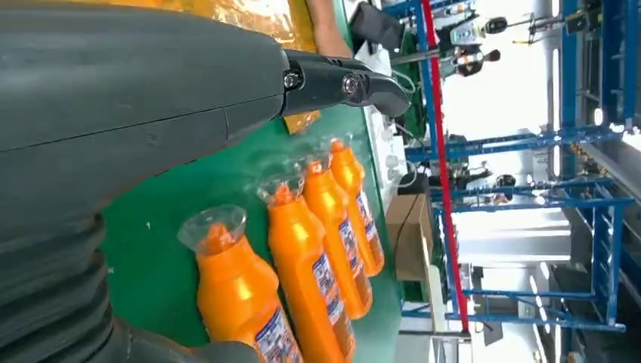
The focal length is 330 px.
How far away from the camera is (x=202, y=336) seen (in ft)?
1.043

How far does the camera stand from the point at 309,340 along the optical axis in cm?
42.0

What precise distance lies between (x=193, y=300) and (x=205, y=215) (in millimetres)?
84

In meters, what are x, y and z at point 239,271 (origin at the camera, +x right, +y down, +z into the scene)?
(-0.078, 0.080, 0.294)

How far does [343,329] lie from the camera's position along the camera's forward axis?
17.85 inches

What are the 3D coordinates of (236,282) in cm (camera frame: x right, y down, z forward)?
(-8.0, 8.9, 29.1)

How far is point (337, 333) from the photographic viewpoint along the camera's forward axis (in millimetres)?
439

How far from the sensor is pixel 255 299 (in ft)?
0.962

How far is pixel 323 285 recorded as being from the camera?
42.1 cm

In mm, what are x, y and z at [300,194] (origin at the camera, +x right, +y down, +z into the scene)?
(-32, 14, 413)

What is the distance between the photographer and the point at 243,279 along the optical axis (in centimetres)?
29.4

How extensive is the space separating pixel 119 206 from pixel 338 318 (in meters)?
0.310

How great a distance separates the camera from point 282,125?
0.495 meters

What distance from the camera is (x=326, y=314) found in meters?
0.423
